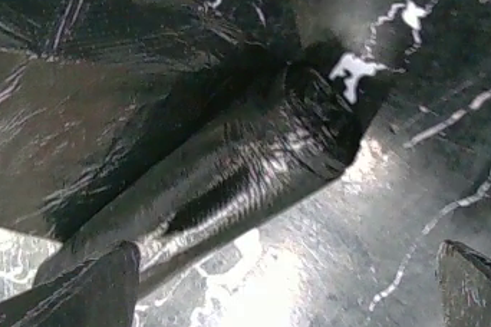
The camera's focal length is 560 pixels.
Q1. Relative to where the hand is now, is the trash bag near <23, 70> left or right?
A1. left

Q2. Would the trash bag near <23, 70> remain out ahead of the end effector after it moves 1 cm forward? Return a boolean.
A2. True

